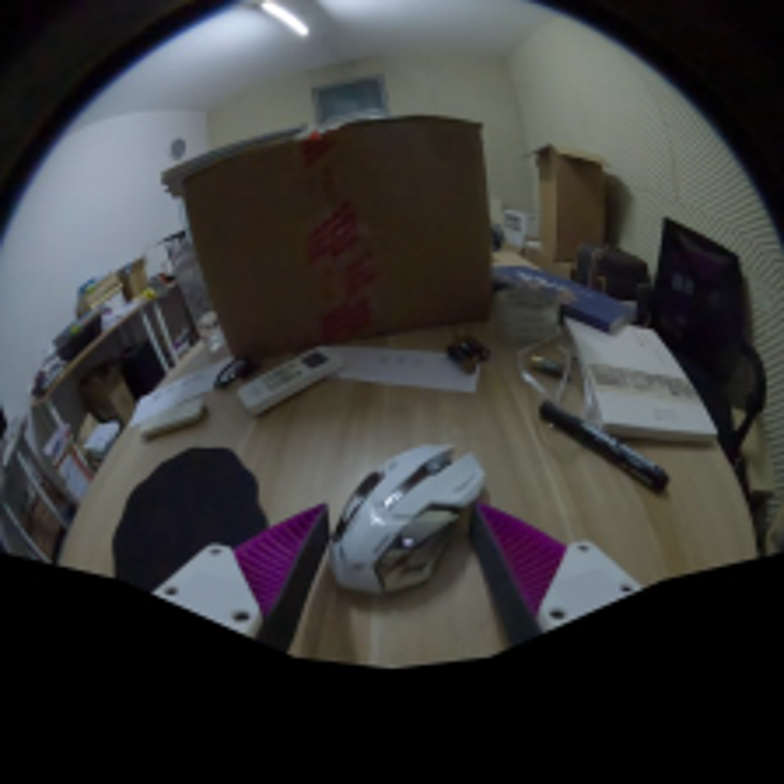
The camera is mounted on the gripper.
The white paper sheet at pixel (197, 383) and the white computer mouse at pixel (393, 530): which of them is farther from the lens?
The white paper sheet.
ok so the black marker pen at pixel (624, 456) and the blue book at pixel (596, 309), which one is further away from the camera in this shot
The blue book.
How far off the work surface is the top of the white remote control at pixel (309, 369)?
About 0.8 inches.
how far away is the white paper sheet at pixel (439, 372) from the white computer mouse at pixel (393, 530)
About 9.1 inches.
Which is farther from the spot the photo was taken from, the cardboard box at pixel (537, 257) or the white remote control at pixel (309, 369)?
The cardboard box.
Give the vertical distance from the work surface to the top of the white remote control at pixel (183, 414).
About 0.6 inches.
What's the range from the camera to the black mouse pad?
About 9.2 inches.
